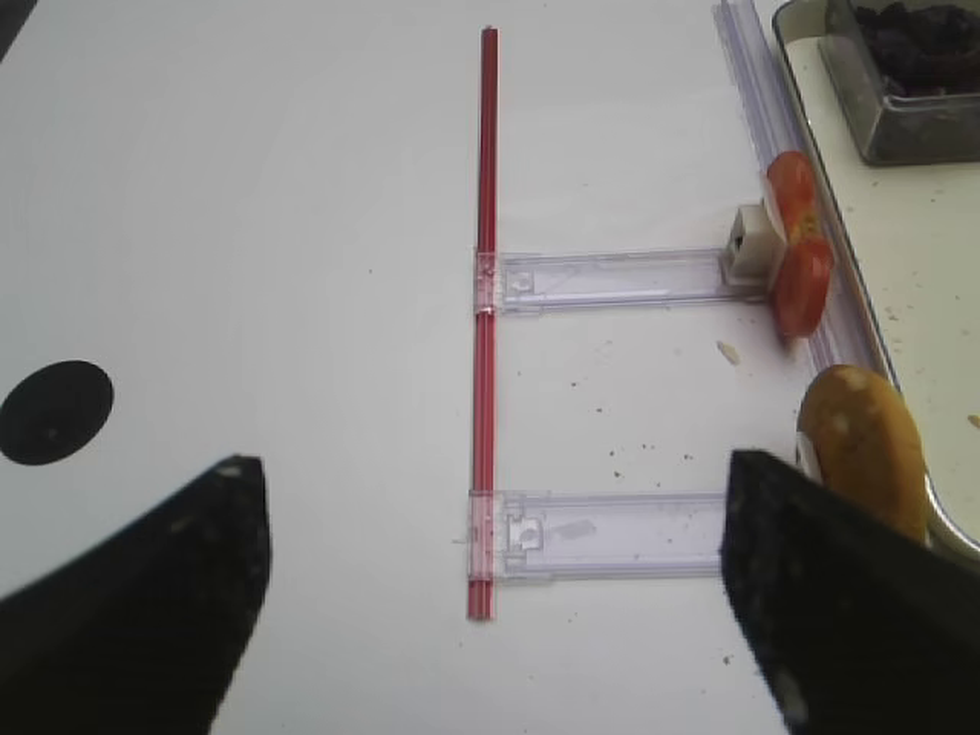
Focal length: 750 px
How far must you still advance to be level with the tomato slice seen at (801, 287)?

21.5 cm.

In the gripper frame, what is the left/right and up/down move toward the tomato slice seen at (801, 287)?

13.9 cm to the right, 3.3 cm down.

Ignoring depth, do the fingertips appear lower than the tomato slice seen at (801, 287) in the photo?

Yes.

